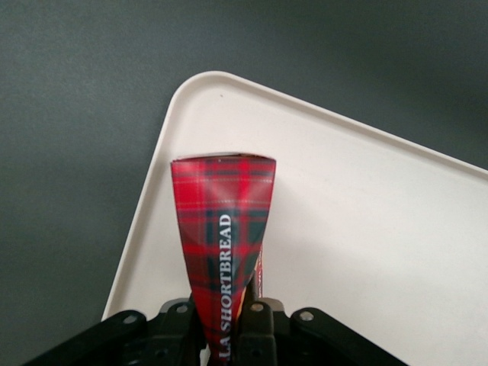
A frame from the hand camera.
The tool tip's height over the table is 66 mm.
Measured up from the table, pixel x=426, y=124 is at 0 mm.
